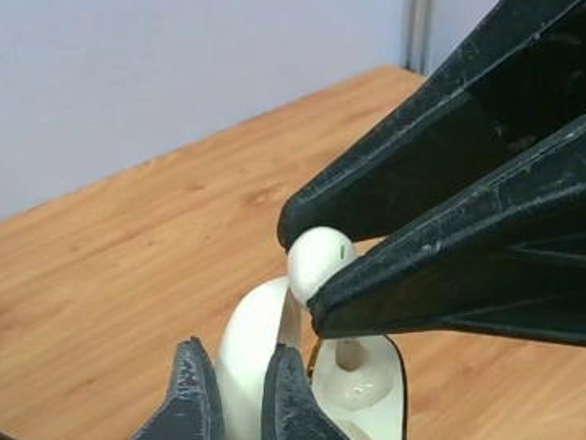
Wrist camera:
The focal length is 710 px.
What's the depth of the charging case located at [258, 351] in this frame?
Around 13.3 cm

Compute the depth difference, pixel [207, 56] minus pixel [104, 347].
Around 26.2 cm

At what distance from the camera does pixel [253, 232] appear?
Around 67.2 cm

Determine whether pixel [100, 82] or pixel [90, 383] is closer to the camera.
Pixel [90, 383]

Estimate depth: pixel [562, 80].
Around 14.5 cm

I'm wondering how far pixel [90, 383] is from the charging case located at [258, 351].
Around 41.2 cm

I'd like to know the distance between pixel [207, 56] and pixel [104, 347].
Around 38.8 cm

